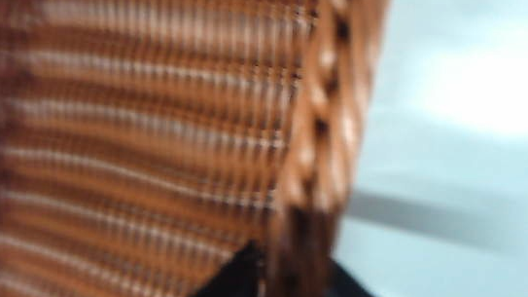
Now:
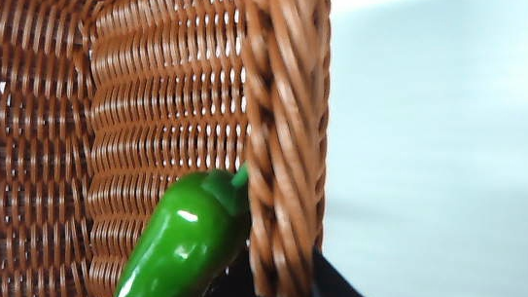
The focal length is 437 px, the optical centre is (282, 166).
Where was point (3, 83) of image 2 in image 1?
out of view
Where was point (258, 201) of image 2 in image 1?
moved
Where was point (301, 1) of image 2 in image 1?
moved
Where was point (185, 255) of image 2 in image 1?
out of view
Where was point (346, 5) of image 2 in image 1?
out of view
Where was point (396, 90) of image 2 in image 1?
out of view
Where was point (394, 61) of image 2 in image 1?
out of view
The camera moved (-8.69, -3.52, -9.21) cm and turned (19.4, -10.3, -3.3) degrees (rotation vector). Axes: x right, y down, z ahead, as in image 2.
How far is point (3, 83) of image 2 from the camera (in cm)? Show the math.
Match in image 1: out of view, so can't triangulate
Estimated depth ≈ 23.1 cm
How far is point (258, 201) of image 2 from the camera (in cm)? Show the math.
Match in image 1: it moved, so can't triangulate
Estimated depth ≈ 9.9 cm
